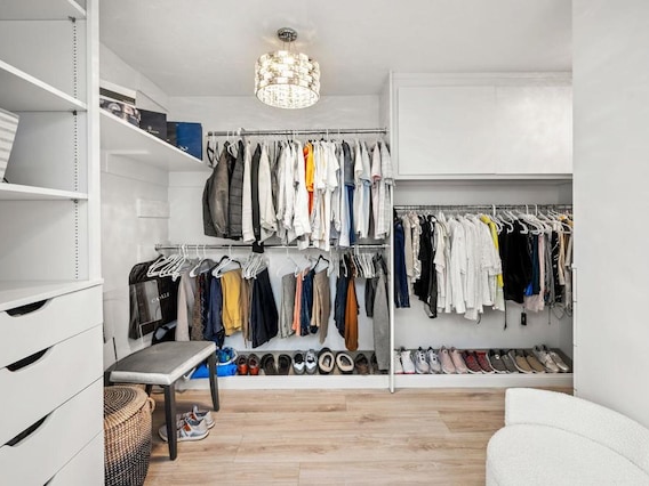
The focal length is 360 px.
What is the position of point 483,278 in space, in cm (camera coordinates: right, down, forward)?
(119, 27, 272)

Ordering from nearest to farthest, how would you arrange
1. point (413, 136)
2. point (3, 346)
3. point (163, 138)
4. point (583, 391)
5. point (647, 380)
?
point (3, 346)
point (647, 380)
point (583, 391)
point (163, 138)
point (413, 136)

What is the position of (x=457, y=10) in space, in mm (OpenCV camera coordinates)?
(717, -1252, 1961)

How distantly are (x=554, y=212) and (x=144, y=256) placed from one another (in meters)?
3.31

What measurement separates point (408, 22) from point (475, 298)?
191cm

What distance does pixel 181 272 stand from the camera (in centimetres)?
284

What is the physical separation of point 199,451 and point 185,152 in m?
2.00

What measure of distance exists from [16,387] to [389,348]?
87.7 inches

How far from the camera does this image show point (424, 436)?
2.13 meters

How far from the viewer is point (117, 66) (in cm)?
244

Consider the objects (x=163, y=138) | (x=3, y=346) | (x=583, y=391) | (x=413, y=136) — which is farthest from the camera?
(x=413, y=136)

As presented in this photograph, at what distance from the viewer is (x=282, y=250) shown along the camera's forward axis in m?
3.19

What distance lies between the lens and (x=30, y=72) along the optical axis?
1386 millimetres

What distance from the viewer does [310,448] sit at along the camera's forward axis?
6.62 feet

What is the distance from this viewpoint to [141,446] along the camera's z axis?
1.69 m

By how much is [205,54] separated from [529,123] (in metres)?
2.39

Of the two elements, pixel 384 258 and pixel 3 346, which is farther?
pixel 384 258

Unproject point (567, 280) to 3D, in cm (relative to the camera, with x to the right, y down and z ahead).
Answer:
(183, 28, 273)

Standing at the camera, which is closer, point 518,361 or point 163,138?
point 163,138

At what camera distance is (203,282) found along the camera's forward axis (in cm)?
282

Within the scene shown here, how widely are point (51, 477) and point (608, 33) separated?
8.37 feet

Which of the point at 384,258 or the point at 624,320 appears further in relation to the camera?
the point at 384,258

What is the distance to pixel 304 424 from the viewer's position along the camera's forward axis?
2264 millimetres
